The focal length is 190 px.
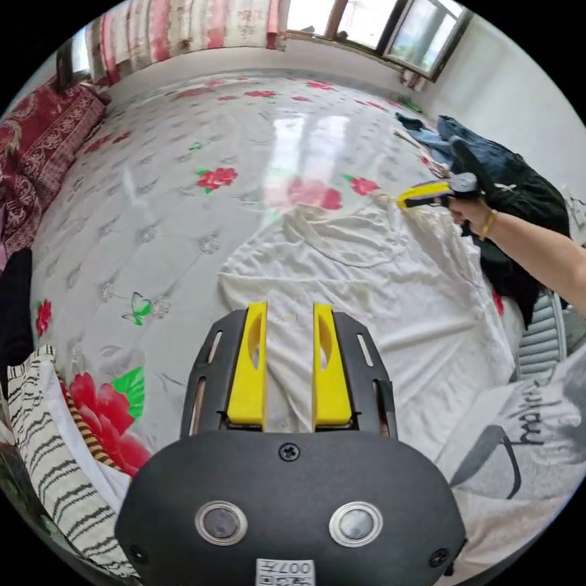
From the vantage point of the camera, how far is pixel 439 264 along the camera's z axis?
297mm

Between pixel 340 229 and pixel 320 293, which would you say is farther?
pixel 340 229

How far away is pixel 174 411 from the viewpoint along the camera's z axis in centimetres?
16.9

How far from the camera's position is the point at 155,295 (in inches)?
8.42

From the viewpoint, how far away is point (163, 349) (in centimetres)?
19.3

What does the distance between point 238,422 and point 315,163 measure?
1.469 ft

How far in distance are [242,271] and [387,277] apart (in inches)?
8.31

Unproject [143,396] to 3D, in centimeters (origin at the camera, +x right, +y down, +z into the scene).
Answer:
(-18.3, 12.3, 16.6)

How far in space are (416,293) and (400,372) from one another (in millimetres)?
128

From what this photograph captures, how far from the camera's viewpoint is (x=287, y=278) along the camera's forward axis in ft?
0.818

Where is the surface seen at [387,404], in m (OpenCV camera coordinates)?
(0.038, 0.044, 0.062)

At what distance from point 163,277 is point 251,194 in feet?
0.638

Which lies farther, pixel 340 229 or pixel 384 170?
pixel 384 170

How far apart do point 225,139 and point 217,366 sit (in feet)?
1.688

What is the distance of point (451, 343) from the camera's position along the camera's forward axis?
0.251 metres

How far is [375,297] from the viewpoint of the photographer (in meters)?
0.256

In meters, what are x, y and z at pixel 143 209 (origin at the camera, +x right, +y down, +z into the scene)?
(-0.265, -0.153, 0.260)

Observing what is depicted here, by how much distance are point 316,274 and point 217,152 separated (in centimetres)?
35.7

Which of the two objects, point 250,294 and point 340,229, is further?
point 340,229

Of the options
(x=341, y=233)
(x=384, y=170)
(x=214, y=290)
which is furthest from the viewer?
(x=384, y=170)

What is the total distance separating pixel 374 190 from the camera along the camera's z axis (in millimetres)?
353

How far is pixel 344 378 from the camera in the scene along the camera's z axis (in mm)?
73

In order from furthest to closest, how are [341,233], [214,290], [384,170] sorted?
[384,170]
[341,233]
[214,290]
